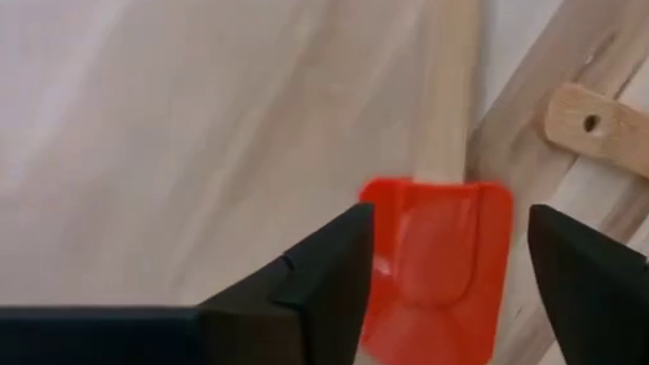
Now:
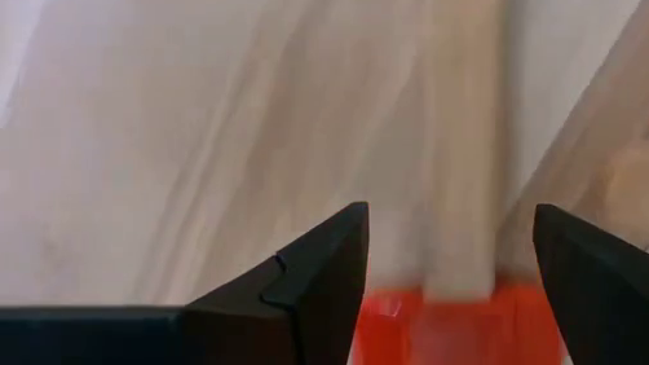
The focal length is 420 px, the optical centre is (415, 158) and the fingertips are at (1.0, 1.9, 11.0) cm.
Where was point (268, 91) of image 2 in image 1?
[311, 29]
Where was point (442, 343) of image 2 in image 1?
[424, 217]
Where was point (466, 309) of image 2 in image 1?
[443, 192]
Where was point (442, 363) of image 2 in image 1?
[423, 233]
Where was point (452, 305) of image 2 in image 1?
[433, 188]
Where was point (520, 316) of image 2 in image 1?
[482, 201]
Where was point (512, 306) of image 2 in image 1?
[477, 192]
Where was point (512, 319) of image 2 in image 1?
[477, 202]
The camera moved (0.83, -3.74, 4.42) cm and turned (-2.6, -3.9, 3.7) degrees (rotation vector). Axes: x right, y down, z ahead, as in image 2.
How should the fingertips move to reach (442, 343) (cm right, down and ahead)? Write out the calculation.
Same point in image 1: (424, 217)
Lens distortion: small
With the camera's turn undone = (424, 217) rotated by (2.6, 3.9, -3.7) degrees = (456, 196)
Shift in y = 196 - 343 = -147 px
Pixels from centre = 196 - 158 = 38 px
Depth = (focal length × move down - pixels from centre × move ahead) / shift = (420 × (-3.74) - 38 × 4.42) / (-147) = (-1570.8 - 167.96) / (-147) = -1738.76 / (-147) = 11.8 cm
Right of the camera = (x - centre x) × depth / focal length = (442 - 415) × 11.8 / 420 = 0.8 cm
Down from the camera = (y - centre y) × depth / focal length = (343 - 158) × 11.8 / 420 = 5.2 cm
From the fingertips = (right, down, depth) - fingertips = (0.8, 5.2, 11.8) - (1.0, 1.9, 11.0) = (-0.2, 3.3, 0.8) cm
Between the fingers? no
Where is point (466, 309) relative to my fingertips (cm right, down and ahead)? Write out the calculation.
Same point in image 1: (443, 192)
Lens distortion: small
With the camera's turn undone = (443, 192) rotated by (2.6, 3.9, -3.7) degrees = (473, 170)
Shift in y = 170 - 309 = -139 px
Pixels from centre = 170 - 158 = 12 px
Depth = (focal length × move down - pixels from centre × move ahead) / shift = (420 × (-3.74) - 12 × 4.42) / (-139) = (-1570.8 - 53.04) / (-139) = -1623.84 / (-139) = 11.7 cm
Right of the camera = (x - centre x) × depth / focal length = (466 - 415) × 11.7 / 420 = 1.4 cm
Down from the camera = (y - centre y) × depth / focal length = (309 - 158) × 11.7 / 420 = 4.2 cm
From the fingertips = (right, down, depth) - fingertips = (1.4, 4.2, 11.7) - (1.0, 1.9, 11.0) = (0.4, 2.3, 0.7) cm
Between the fingers? no
